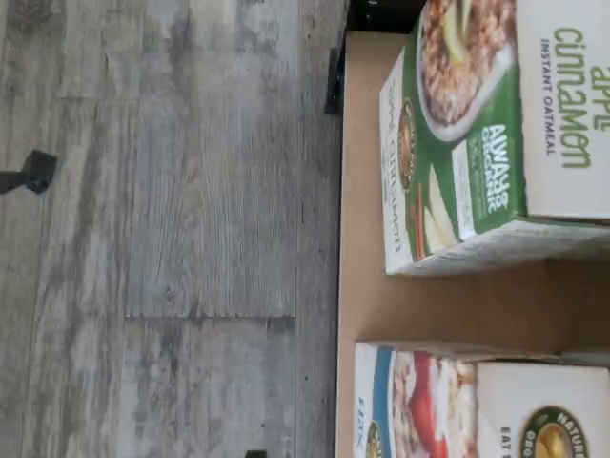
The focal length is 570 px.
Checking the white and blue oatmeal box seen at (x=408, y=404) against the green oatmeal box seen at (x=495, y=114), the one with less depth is the green oatmeal box.
